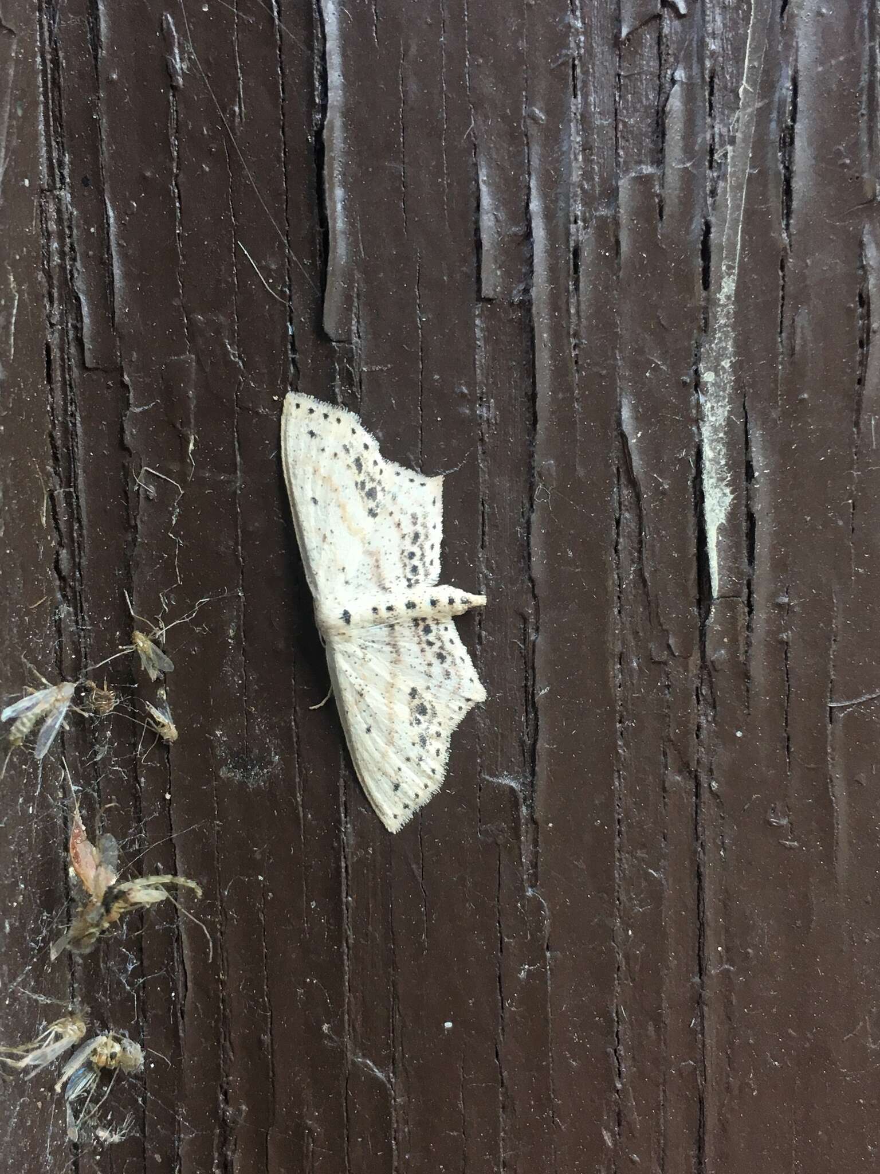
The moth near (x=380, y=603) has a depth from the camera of 5 cm.
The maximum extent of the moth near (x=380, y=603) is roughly 2 cm.
